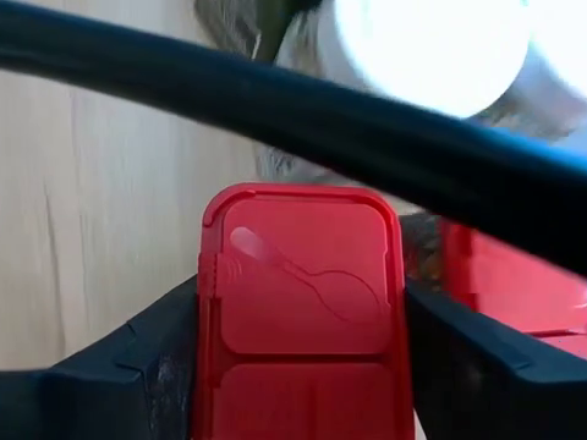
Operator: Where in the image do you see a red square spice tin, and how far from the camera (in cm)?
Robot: (303, 275), 8.5cm
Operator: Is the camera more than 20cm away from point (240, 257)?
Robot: no
